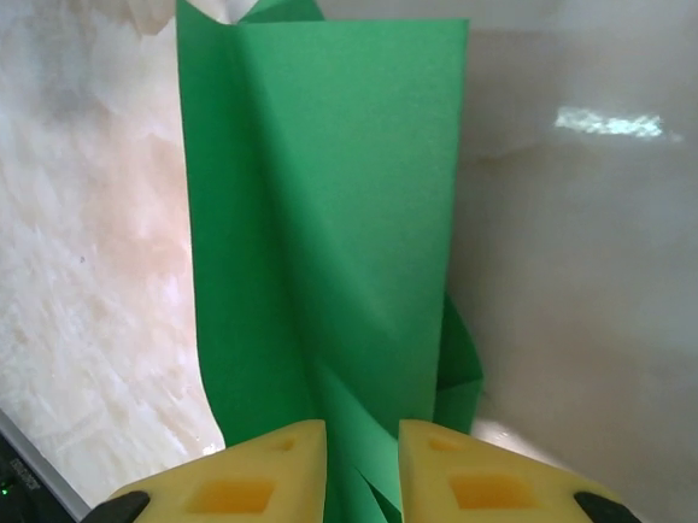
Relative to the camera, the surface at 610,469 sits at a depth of 9 centimetres.
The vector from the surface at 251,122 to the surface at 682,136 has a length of 8 centimetres.
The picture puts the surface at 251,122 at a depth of 10 centimetres.
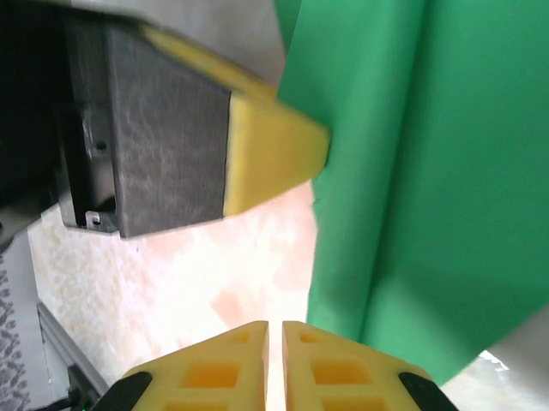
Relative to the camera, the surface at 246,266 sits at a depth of 16 centimetres.
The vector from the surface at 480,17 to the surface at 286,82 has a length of 6 centimetres.
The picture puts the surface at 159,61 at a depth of 7 centimetres.
